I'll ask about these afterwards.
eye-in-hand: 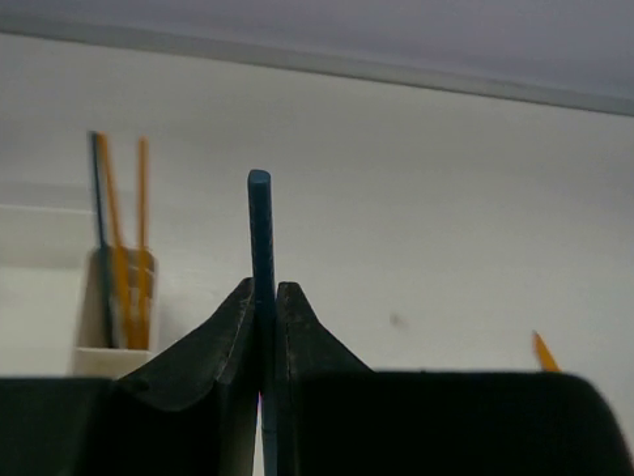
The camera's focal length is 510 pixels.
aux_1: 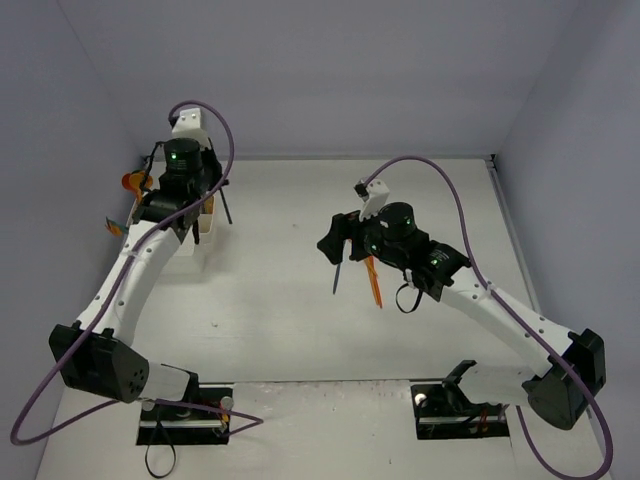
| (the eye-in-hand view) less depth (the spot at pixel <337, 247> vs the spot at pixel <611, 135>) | the spot at pixel <337, 247> |
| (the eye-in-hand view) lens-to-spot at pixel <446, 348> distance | 47.0 cm |
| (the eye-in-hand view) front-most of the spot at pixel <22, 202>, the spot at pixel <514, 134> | the spot at pixel <22, 202> |
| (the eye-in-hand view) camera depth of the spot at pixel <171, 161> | 47.6 cm |
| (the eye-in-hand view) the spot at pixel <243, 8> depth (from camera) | 50.0 cm |
